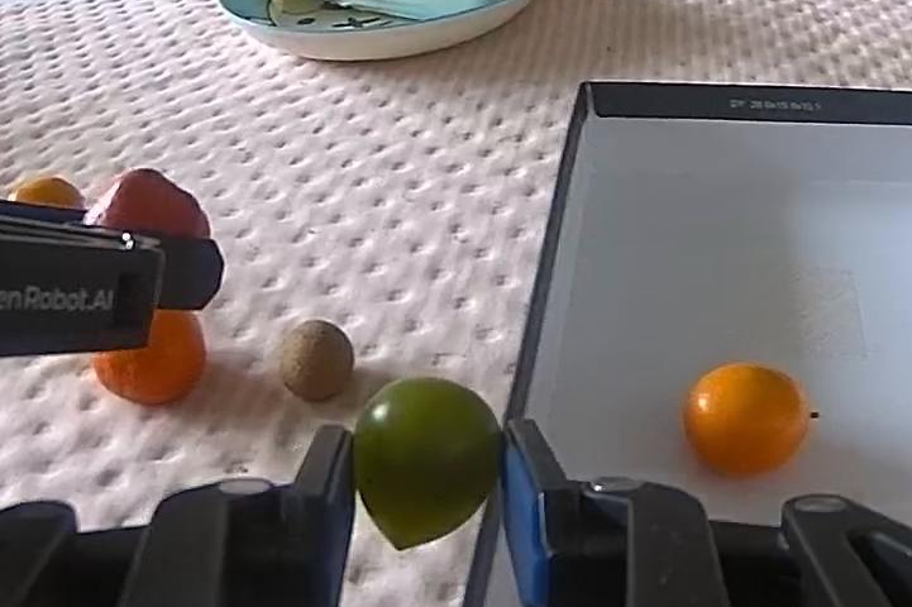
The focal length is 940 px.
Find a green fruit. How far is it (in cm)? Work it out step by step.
Location: (425, 458)
Endpoints: (379, 390), (469, 520)
Span in pixels = √((469 − 379)² + (520 − 390)²) = 158 px
Real span ≈ 2.4 cm
Distance = focal length × real span / span in pixels = 940 × 2.4 / 158 = 14.3 cm
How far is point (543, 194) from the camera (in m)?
0.39
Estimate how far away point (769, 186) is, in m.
0.36
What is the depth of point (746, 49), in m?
0.49
